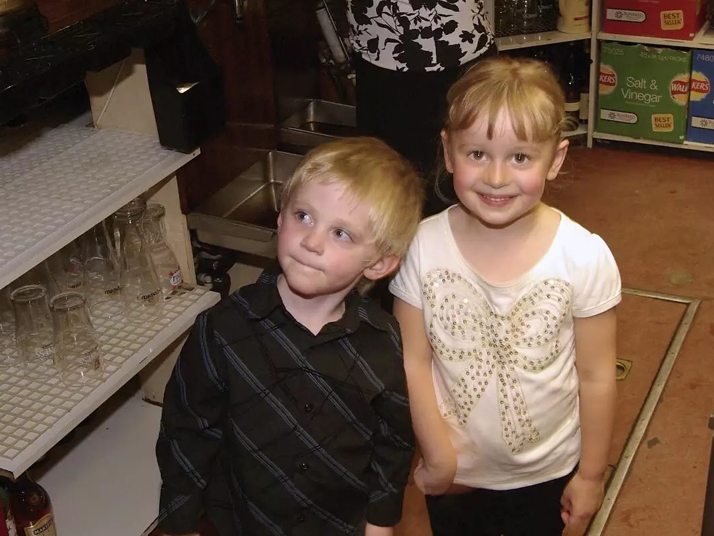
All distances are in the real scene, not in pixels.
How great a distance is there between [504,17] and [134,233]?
2184mm

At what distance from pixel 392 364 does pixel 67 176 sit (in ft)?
3.00

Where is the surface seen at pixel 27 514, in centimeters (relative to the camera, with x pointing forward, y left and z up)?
(201, 67, -50)

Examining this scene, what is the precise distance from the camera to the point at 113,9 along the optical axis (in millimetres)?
1764

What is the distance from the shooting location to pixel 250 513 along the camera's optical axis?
57.8 inches

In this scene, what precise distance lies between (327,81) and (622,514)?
1.39 m

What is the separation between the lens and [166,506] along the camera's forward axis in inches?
57.5

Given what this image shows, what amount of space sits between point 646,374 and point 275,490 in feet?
5.04

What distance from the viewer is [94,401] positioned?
1.87 meters

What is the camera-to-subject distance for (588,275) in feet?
4.48

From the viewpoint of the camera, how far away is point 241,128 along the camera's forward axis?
7.70 feet

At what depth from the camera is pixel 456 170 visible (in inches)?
53.8

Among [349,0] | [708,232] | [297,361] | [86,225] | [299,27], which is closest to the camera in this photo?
[297,361]

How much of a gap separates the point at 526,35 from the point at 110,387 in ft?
7.91

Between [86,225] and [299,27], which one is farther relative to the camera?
[299,27]

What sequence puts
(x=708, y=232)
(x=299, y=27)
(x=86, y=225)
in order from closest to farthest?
(x=86, y=225), (x=299, y=27), (x=708, y=232)

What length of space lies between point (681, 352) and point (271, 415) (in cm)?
171

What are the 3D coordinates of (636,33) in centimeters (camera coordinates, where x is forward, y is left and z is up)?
(370, -103, 87)

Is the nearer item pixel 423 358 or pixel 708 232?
pixel 423 358

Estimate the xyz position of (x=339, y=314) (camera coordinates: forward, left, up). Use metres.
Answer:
(1.42, 0.03, -0.07)

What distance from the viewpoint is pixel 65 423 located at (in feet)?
5.91

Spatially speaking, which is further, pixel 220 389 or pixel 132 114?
pixel 132 114

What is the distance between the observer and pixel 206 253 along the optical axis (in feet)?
7.68
